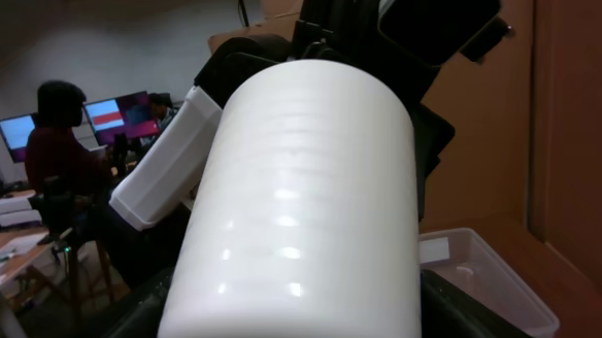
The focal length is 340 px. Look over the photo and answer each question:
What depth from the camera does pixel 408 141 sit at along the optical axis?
10.8cm

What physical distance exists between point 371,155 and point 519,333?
0.048 m

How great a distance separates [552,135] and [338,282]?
0.974 meters

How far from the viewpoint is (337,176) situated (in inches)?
3.12

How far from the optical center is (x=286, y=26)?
88.2 centimetres

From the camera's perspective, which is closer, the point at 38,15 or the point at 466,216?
the point at 466,216

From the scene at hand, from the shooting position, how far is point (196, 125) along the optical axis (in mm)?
288

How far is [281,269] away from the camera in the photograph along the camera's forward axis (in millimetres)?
65

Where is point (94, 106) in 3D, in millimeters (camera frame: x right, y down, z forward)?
(-2485, -750, 3953)

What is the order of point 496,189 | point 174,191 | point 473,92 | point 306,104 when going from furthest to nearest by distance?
1. point 496,189
2. point 473,92
3. point 174,191
4. point 306,104

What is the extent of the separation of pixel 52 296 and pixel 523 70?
2.962m

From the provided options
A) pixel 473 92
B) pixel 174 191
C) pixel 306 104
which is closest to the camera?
pixel 306 104

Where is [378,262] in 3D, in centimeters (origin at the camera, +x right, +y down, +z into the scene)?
(1.7, 2.0, 7.2)

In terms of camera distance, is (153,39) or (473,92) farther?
(153,39)

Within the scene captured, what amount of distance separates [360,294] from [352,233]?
0.013m

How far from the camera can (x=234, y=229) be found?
72 millimetres

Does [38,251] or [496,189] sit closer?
[496,189]

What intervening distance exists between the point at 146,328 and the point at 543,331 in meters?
0.684

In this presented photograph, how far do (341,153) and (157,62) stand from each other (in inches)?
180.94

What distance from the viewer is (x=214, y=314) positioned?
6.2 cm

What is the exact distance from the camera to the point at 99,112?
156.94 inches

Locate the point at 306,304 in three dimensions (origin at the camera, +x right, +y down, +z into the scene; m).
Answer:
(0.001, 0.025, 0.061)

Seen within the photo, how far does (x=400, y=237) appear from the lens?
0.265 ft
